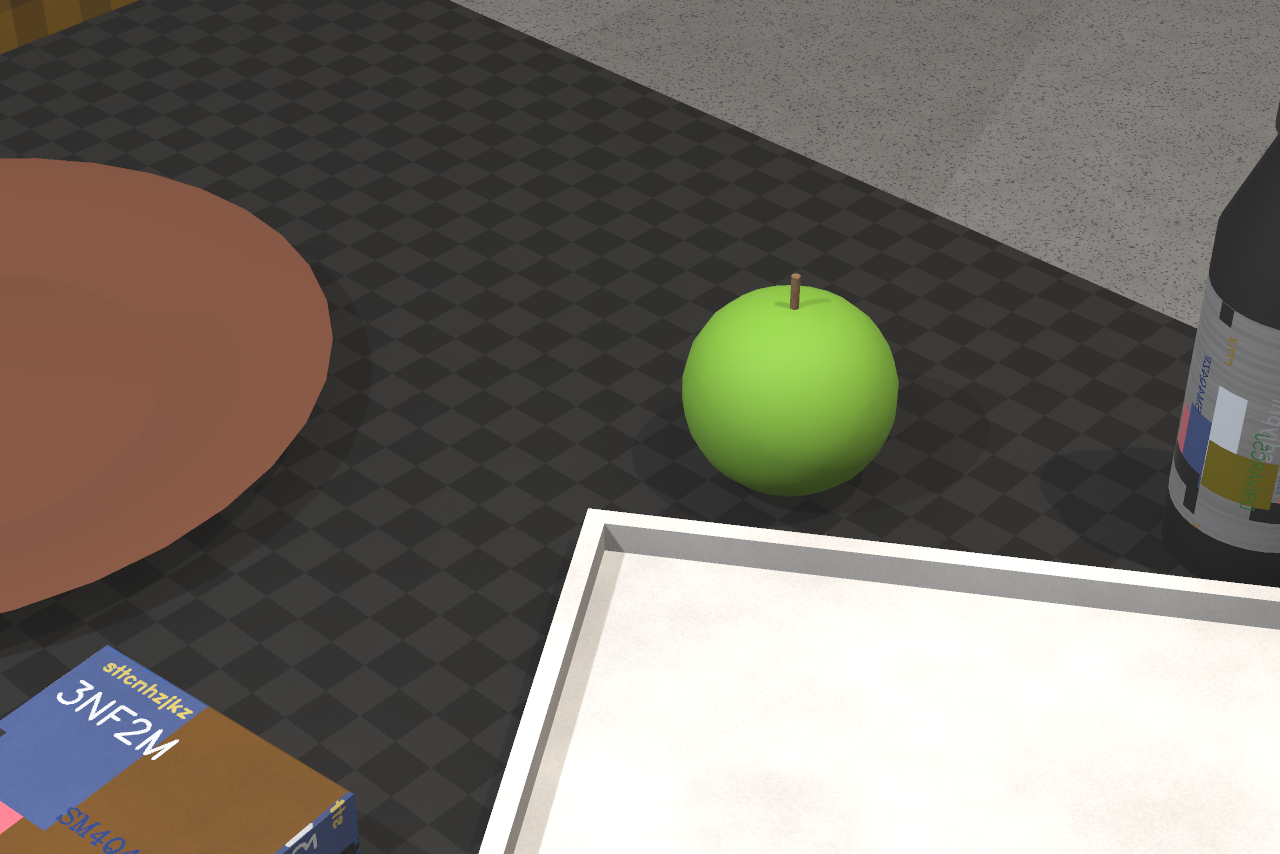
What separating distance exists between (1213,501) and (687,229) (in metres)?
0.23

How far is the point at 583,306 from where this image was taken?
694mm

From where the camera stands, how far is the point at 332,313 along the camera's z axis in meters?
0.69

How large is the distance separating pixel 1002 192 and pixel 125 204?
1951mm

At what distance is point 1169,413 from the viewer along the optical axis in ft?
2.13

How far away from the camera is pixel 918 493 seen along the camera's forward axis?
0.62m

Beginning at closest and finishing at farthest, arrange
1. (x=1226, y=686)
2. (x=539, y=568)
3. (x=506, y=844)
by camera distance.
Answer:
1. (x=506, y=844)
2. (x=1226, y=686)
3. (x=539, y=568)

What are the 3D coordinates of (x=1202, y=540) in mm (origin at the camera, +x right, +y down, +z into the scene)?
(151, 30, 581)

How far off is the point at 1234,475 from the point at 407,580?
0.22m

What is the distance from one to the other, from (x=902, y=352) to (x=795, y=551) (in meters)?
0.12

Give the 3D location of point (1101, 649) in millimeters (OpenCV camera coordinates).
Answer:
(119, 57, 560)

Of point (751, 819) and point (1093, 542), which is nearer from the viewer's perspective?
point (751, 819)

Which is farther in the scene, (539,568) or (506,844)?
(539,568)

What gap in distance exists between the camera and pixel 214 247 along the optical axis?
696 millimetres

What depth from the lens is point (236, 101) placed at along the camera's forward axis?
803 mm

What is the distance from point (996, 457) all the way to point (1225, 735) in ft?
0.41

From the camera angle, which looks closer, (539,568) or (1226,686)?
(1226,686)

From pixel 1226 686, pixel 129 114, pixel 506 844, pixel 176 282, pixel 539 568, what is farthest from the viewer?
pixel 129 114

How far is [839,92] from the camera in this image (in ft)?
9.06

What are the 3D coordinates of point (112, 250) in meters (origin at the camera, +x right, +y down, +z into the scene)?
(-0.171, -0.057, 0.702)

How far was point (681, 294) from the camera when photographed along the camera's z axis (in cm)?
69.9

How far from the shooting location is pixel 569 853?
503mm

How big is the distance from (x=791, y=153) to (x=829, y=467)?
0.699 feet
